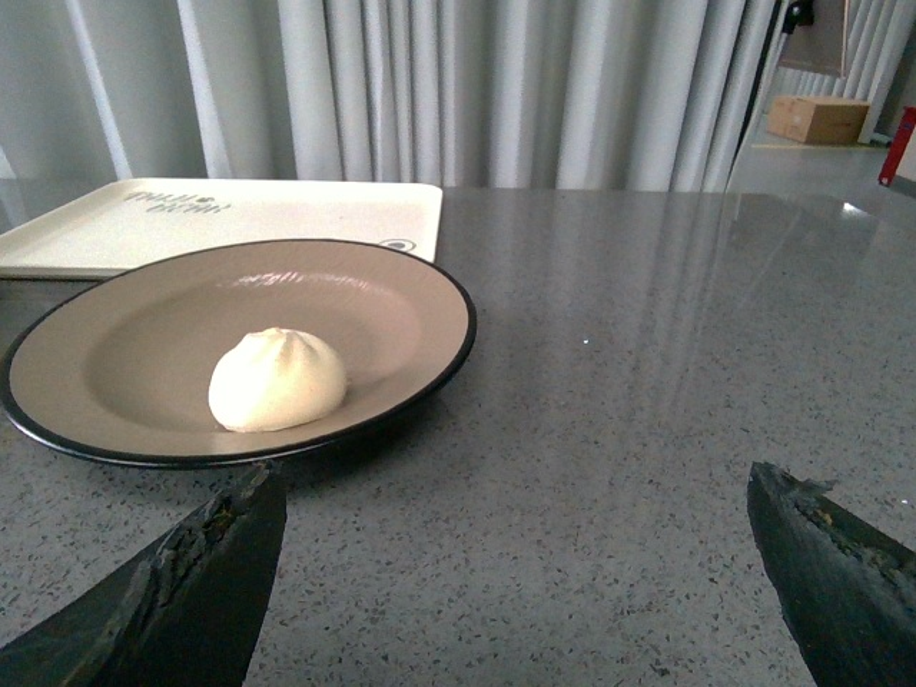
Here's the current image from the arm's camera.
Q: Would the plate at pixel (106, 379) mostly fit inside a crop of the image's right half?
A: no
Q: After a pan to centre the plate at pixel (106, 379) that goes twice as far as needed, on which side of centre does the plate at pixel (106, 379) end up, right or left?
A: right
